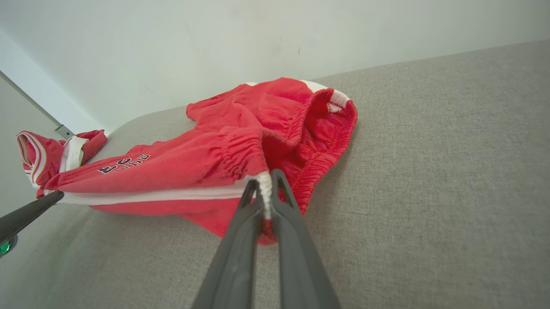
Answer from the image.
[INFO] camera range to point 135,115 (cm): 89.7
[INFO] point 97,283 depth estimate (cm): 20.8
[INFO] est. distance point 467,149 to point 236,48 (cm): 53.9
